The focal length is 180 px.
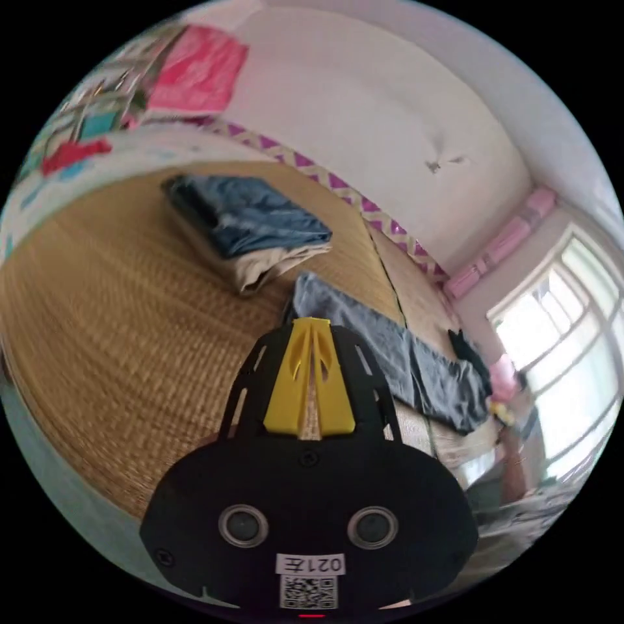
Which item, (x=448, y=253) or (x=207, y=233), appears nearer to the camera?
(x=207, y=233)

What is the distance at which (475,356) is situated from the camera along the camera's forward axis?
2.921ft

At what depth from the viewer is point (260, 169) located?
3.014 feet

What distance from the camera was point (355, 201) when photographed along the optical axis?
5.999 feet

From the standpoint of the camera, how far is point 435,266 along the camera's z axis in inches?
88.42

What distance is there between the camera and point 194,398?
0.18 meters

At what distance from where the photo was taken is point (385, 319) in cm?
55.3

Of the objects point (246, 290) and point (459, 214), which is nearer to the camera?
point (246, 290)

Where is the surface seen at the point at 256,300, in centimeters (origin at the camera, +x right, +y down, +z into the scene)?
(-10.6, -3.3, 32.6)

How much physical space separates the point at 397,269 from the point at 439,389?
910 millimetres

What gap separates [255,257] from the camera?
1.043ft

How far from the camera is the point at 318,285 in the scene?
41.9 cm

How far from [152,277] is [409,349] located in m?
0.69

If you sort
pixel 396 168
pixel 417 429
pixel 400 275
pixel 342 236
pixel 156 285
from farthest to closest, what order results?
pixel 396 168 → pixel 400 275 → pixel 342 236 → pixel 417 429 → pixel 156 285

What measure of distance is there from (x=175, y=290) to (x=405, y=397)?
0.53 m

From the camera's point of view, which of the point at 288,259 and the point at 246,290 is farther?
the point at 288,259

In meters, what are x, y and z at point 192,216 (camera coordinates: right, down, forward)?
(-0.213, -0.178, 0.250)

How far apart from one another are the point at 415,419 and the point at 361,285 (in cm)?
44.9

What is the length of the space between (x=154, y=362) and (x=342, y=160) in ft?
7.42

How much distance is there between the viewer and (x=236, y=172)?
69.1 centimetres

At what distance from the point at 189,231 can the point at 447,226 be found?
270.9cm

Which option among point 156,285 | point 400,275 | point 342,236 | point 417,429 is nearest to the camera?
point 156,285

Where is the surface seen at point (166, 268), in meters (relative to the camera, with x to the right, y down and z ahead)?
(-0.260, -0.088, 0.252)
